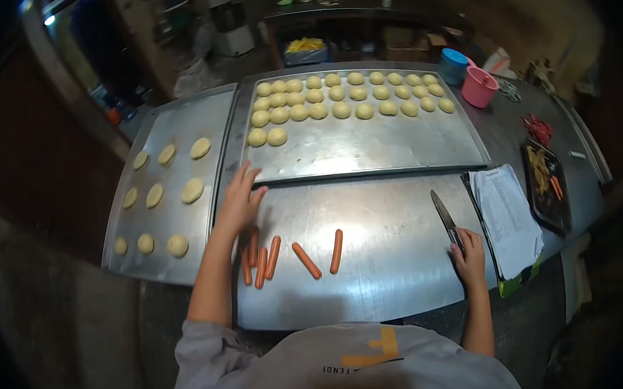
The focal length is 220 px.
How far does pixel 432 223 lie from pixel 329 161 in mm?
298

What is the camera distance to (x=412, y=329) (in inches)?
9.70

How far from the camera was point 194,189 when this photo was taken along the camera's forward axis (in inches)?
21.16

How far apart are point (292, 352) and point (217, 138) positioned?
60.4 cm

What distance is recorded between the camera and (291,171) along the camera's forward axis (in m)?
0.56

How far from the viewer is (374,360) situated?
0.20 meters

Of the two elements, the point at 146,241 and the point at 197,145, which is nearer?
the point at 146,241

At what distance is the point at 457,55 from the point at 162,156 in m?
1.17

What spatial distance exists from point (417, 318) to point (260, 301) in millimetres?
1171

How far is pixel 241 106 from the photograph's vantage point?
0.75 meters

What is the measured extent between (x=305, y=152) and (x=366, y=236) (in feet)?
0.88

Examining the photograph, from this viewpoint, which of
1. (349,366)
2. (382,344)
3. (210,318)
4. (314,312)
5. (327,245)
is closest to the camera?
(349,366)

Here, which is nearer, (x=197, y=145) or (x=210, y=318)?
(x=210, y=318)

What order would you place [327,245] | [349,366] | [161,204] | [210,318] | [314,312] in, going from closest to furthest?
[349,366]
[210,318]
[314,312]
[327,245]
[161,204]

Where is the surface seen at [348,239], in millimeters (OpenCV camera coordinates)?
(79, 95, 462)

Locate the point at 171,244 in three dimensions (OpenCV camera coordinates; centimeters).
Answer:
(-33.8, 12.1, 44.8)

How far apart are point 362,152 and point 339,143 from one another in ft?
0.22

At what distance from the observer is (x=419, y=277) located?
0.41m

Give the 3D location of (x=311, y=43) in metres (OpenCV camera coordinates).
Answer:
(0.002, -1.260, 1.535)

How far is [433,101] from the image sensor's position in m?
0.61

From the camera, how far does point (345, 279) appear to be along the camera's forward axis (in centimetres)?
42.5

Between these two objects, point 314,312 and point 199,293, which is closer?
point 199,293

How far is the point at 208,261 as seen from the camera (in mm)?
334
